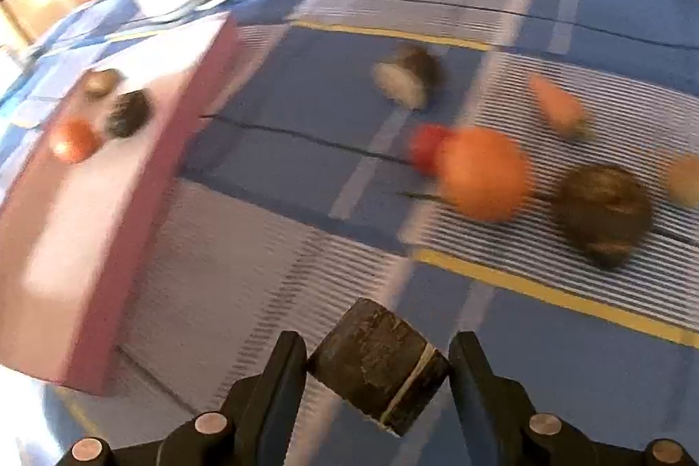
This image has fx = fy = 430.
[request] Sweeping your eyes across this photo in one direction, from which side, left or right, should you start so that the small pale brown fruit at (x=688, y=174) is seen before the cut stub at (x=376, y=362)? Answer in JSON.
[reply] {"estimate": "right"}
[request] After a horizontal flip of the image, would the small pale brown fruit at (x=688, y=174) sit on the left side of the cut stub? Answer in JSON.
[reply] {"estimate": "yes"}
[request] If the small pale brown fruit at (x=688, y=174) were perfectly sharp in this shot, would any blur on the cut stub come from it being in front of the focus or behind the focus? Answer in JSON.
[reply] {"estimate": "in front of the focus"}
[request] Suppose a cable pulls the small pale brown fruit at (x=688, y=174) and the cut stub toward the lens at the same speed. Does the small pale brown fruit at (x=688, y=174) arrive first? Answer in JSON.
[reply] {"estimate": "no"}
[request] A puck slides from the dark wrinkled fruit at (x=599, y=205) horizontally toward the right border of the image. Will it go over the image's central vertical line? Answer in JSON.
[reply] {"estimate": "no"}
